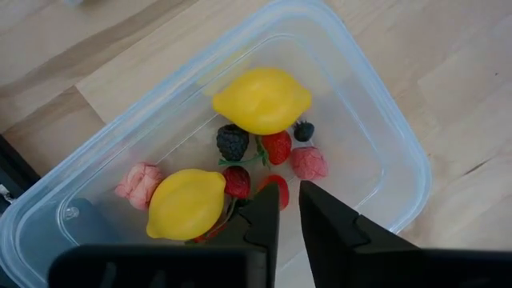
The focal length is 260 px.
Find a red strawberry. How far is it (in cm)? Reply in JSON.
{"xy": [237, 189], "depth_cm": 18.0}
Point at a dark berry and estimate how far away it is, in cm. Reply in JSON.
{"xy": [232, 136], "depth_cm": 17.6}
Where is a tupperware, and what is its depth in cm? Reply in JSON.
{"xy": [70, 213], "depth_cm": 15.0}
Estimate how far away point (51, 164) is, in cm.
17.8
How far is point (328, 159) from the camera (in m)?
0.21
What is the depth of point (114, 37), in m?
0.17
